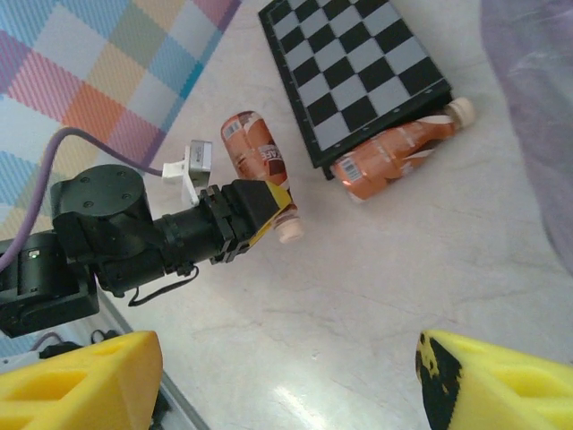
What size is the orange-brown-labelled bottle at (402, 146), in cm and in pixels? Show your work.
Real size ≈ 16.3 cm
Endpoints: (344, 184), (471, 103)
Apparent size = sqrt((471 - 344)^2 + (184 - 103)^2) = 151 px
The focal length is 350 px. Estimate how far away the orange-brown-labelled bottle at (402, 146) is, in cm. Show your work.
Depth = focal length * real size / apparent size = 350 * 16.3 / 151 = 37.8 cm
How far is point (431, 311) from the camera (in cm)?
36.1
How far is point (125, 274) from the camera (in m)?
0.31
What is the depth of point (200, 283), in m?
0.55
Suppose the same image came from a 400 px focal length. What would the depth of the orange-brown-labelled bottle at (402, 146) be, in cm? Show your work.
Depth = focal length * real size / apparent size = 400 * 16.3 / 151 = 43.2 cm
